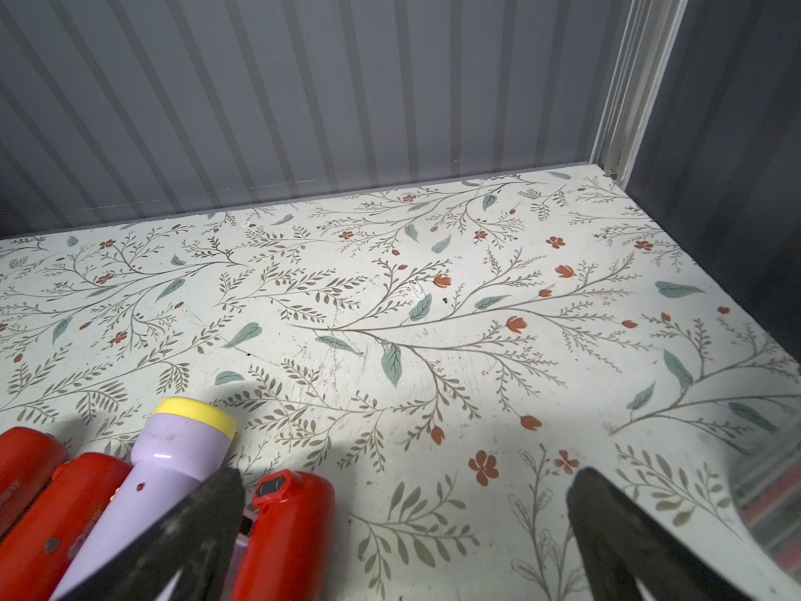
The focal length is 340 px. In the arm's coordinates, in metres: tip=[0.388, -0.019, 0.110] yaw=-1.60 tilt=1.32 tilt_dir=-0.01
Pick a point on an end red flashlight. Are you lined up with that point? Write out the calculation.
End red flashlight: pixel (287, 526)
Going straight down, the gripper lands at: (430, 579)
Offset right in the picture ~ -0.063 m
Offset up in the picture ~ 0.013 m
Picture right, in the arm's axes = (cos(yaw), sin(yaw)) = (cos(-1.60), sin(-1.60)) = (-0.029, -1.000)
Picture up, in the arm's axes = (-sin(yaw), cos(yaw)) = (1.000, -0.029)
Move = offset right * picture right + offset up * picture up = -0.063 * (-0.029, -1.000) + 0.013 * (1.000, -0.029) = (0.015, 0.063) m
Target = tip + move = (0.388, -0.019) + (0.015, 0.063) = (0.403, 0.044) m
Distance to move = sqrt(0.015**2 + 0.063**2) = 0.065 m
Lined up (within 0.02 m)? 0.065 >= 0.02, so no
